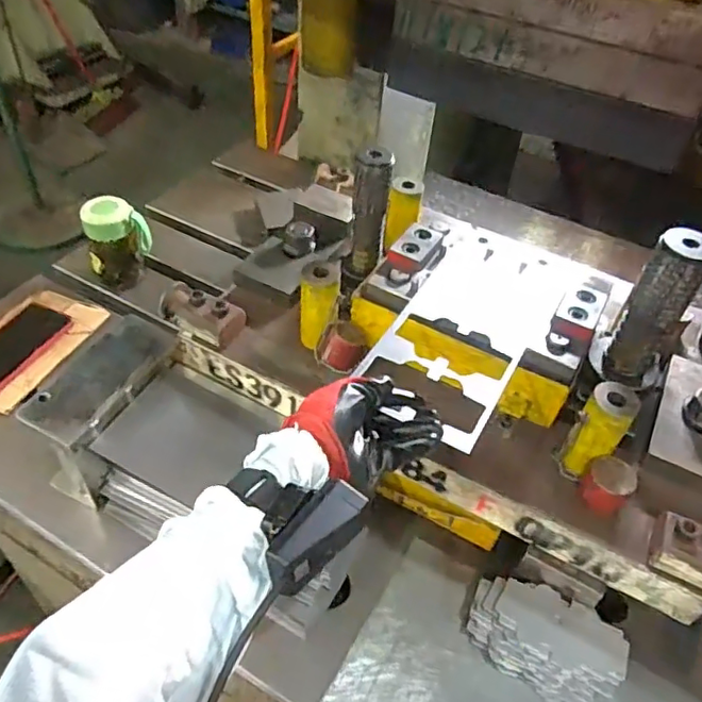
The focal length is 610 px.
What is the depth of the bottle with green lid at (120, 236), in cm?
88.2
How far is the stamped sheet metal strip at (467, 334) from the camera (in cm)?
59.9
